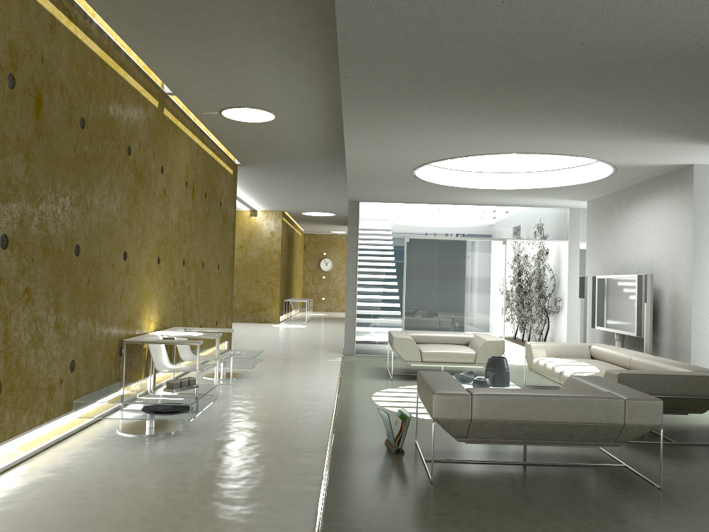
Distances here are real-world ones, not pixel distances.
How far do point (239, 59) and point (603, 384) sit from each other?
4.18 metres

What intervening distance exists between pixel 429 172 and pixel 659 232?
9.91ft

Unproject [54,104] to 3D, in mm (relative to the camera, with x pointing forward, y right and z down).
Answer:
(4362, -2132, -1144)

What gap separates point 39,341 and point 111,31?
2.76 m

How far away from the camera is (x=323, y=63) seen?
18.8 feet

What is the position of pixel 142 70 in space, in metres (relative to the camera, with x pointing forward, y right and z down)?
(6.05, -2.09, -1.93)

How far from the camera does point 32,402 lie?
13.7 feet

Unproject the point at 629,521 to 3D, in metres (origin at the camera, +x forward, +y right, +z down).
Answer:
(3.37, 1.50, 1.40)

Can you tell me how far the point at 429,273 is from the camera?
10.8m

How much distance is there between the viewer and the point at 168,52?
18.3 ft

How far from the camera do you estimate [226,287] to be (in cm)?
1046

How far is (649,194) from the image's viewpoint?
789cm

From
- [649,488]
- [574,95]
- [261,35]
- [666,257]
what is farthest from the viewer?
[666,257]

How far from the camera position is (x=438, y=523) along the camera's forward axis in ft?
10.7

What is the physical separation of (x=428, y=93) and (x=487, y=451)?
2.76 m

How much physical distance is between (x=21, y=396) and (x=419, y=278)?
755cm

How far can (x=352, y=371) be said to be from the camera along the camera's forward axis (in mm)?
8724

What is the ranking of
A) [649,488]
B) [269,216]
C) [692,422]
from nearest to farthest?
[649,488]
[692,422]
[269,216]

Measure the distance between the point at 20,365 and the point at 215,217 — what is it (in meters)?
5.64

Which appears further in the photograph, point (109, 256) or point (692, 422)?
point (692, 422)

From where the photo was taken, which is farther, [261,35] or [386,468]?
[261,35]

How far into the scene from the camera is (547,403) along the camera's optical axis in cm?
391

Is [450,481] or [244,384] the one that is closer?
[450,481]
